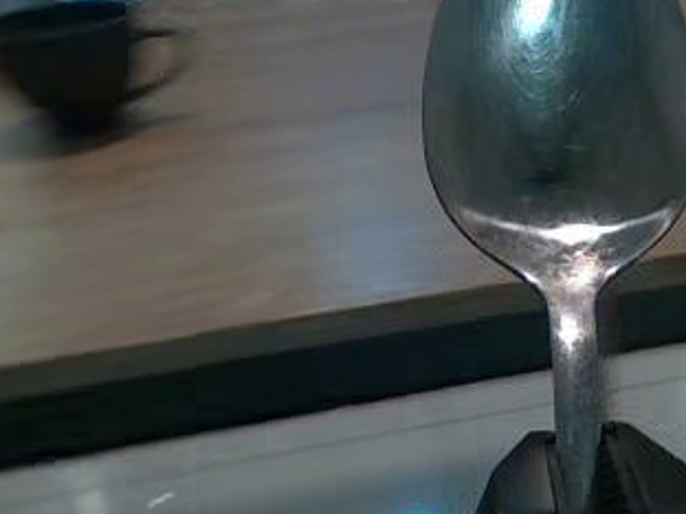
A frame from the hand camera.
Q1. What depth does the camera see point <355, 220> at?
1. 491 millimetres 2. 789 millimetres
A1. 1

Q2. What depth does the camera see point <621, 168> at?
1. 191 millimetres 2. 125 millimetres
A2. 2

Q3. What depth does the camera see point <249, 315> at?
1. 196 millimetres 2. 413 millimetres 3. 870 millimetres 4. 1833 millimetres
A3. 2

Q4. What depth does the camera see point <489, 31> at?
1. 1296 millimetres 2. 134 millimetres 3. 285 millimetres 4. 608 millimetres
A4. 2

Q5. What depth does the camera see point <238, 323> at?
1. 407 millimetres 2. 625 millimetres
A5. 1

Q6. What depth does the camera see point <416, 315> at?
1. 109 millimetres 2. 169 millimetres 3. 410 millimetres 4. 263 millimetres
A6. 3

